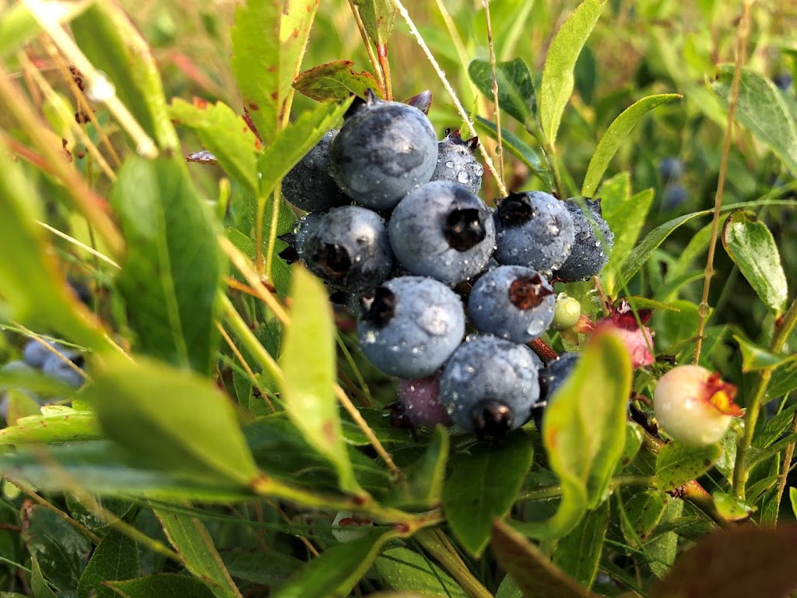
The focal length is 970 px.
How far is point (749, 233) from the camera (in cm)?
10.5
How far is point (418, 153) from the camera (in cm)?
9.0
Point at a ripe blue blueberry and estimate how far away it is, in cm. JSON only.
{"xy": [384, 153], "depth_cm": 8.8}
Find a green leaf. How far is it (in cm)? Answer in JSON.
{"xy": [313, 374], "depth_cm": 6.9}
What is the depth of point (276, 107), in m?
0.091
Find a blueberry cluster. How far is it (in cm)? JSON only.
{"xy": [439, 264], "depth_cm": 8.7}
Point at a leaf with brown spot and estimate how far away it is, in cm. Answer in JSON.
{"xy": [335, 82], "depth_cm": 10.2}
